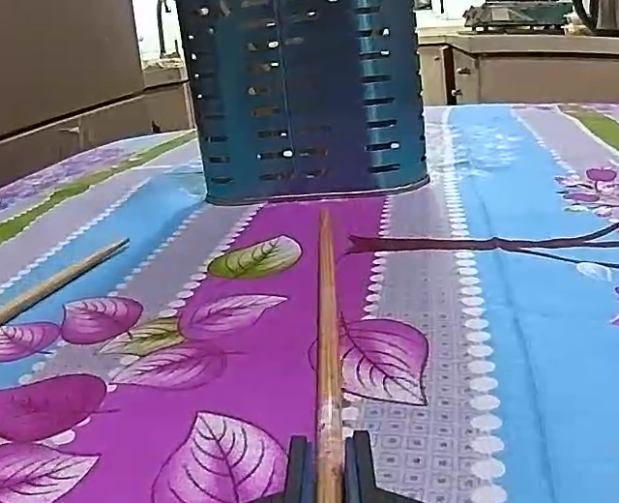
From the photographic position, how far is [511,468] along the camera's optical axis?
0.123 meters

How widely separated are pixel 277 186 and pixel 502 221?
0.145m

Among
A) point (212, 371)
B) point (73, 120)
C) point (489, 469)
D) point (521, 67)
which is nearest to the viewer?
point (489, 469)

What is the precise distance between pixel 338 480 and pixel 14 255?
0.291m

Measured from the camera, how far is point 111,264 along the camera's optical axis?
29.6 cm

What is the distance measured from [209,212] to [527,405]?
257 mm

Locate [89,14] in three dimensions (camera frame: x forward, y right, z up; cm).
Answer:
(103.7, -42.4, 46.4)

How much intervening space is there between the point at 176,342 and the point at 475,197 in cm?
19.2

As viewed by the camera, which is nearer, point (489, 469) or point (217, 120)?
point (489, 469)

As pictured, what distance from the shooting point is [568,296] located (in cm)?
19.8

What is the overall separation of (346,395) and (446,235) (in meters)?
0.132

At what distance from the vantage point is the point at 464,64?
1742 millimetres

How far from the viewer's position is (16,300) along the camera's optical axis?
25.9 cm

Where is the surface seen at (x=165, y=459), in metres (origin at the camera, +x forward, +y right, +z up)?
(0.143, -0.037, -0.053)

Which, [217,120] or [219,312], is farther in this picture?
[217,120]

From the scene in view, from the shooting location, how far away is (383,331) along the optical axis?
19.4cm

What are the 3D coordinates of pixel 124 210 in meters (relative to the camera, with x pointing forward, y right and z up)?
(0.399, -0.128, 0.029)

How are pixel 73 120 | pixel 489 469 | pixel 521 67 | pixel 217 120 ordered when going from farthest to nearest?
pixel 521 67 > pixel 73 120 > pixel 217 120 > pixel 489 469

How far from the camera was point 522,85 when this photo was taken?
1.459 meters

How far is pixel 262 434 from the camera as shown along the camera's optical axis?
0.149 meters

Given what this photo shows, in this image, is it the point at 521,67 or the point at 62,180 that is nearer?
the point at 62,180

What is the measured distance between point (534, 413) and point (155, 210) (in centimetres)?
29.7

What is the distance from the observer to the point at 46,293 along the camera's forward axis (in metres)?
0.268
